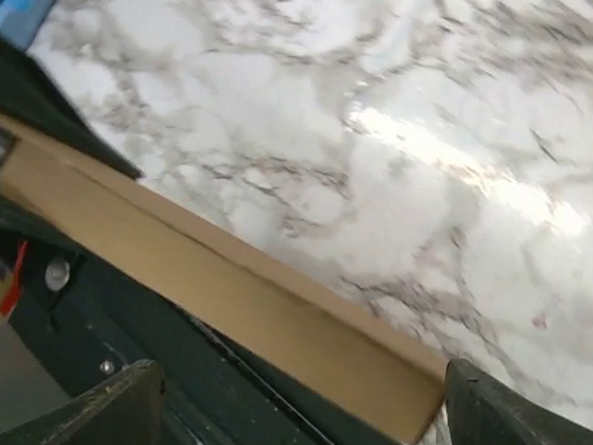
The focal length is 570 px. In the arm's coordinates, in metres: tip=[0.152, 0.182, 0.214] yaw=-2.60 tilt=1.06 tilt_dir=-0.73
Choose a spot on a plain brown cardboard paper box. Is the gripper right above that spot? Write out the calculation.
Plain brown cardboard paper box: pixel (315, 336)
Spot straight below the gripper: (397, 367)
Error right in the picture: about -0.028 m
Error up in the picture: about 0.012 m
Picture right, in the arm's axes = (cos(yaw), sin(yaw)) = (cos(-2.60), sin(-2.60)) = (-0.857, -0.516)
Picture up, in the arm's axes = (-sin(yaw), cos(yaw)) = (0.516, -0.857)
Move = error right * picture right + error up * picture up = -0.028 * (-0.857, -0.516) + 0.012 * (0.516, -0.857) = (0.030, 0.004) m
New position = tip + move = (0.152, 0.182) + (0.030, 0.004) = (0.182, 0.186) m
Distance to move = sqrt(0.030^2 + 0.004^2) = 0.030 m
Lined up (within 0.02 m)? 0.030 >= 0.02, so no
